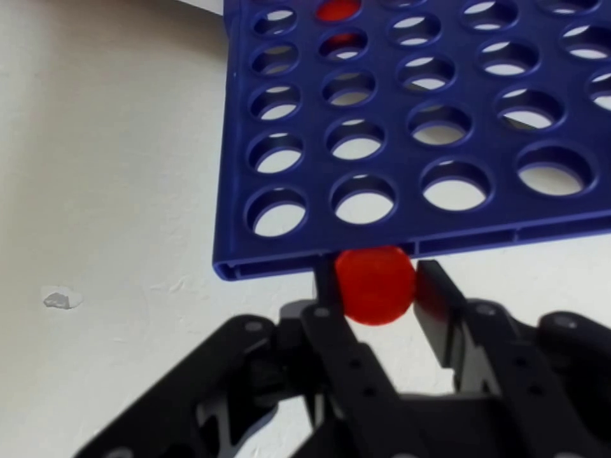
Operator: The red disc at (375, 289) or the spot at pixel (426, 401): which one is farther away from the camera?
Robot: red disc at (375, 289)
Operator: Would you say the spot at pixel (550, 46) lies more than 40 cm from where the camera is? Reply YES or NO.
Robot: NO
Operator: Which is more close to camera, the spot at pixel (238, 23) or the spot at pixel (1, 21)?
Robot: spot at pixel (238, 23)
Operator: If I drew a straight line from the spot at pixel (1, 21) to the red disc at (375, 289), how long would it be? (in centimetres) Just the number.
Robot: 34.3
Operator: So how far away from us is the spot at pixel (231, 148) in this picture? (in centimetres) Just the number.
Robot: 20.6
Operator: how far away is the spot at pixel (550, 46) from the spot at pixel (231, 148)
(in centimetres) Just the number.
Robot: 14.4
Operator: In this photo, does the spot at pixel (72, 131) lie less than 15 cm from the point the shot was taken from? Reply YES or NO.
Robot: NO
Operator: Taking depth into account, what's the distance between the spot at pixel (426, 401) and the spot at pixel (238, 23)? (in centimetres) Just the number.
Robot: 22.7
